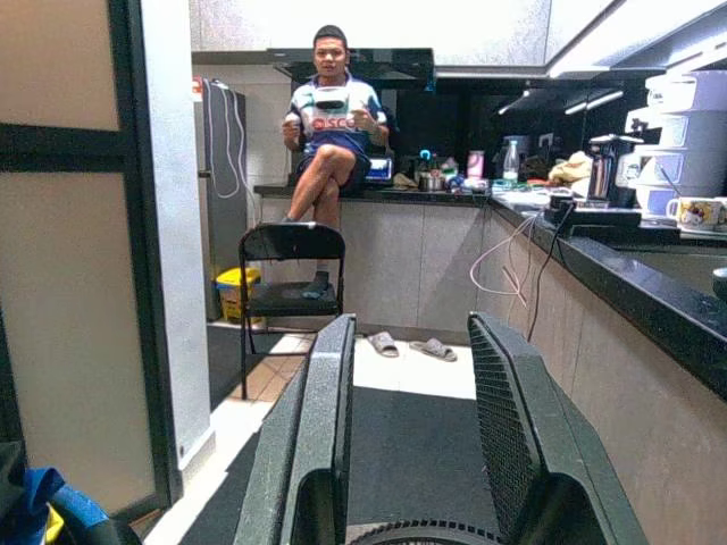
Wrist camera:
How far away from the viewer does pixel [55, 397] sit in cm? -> 94.6 cm
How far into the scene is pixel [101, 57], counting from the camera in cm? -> 94.0 cm
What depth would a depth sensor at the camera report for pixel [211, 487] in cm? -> 129.0 cm
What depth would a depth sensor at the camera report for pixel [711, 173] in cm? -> 114.9 cm
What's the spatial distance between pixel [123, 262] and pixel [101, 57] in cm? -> 43.4 cm
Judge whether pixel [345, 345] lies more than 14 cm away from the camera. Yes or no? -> no
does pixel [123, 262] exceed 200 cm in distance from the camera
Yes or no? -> no
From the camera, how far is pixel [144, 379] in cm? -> 112.0 cm
